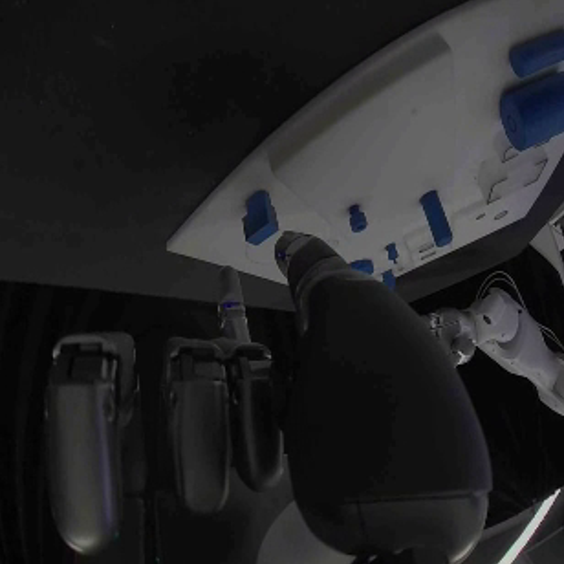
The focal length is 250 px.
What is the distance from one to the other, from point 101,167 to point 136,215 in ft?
0.153

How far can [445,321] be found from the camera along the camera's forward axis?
17.14 inches

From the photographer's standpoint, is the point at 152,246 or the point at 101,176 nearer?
the point at 101,176

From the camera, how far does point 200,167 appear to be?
0.148 metres

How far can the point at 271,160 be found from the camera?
0.456 feet

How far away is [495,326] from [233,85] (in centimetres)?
53.0

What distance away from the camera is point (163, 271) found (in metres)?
0.240

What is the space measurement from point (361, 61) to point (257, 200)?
97 mm

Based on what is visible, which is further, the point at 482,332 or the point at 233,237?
the point at 482,332

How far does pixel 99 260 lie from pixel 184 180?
4.48 inches

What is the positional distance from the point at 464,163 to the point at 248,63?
0.198m

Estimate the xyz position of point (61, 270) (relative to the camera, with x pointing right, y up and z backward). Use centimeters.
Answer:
(-20.7, 1.5, -17.5)

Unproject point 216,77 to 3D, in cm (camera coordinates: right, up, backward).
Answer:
(-3.1, 8.1, -10.4)

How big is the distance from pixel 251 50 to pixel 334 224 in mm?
132

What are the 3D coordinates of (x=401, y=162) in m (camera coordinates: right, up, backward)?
(0.082, 0.067, -0.151)

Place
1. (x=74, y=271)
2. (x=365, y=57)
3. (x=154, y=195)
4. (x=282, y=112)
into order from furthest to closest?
(x=74, y=271), (x=154, y=195), (x=282, y=112), (x=365, y=57)

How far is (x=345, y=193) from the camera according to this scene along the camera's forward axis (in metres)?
0.170

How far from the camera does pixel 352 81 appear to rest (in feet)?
0.366

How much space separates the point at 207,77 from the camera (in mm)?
103

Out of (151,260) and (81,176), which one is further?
(151,260)

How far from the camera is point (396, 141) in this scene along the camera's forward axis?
0.134m

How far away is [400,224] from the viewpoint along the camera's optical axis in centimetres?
22.7

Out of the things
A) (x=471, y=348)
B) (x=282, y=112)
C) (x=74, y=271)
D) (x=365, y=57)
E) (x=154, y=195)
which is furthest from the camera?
(x=471, y=348)
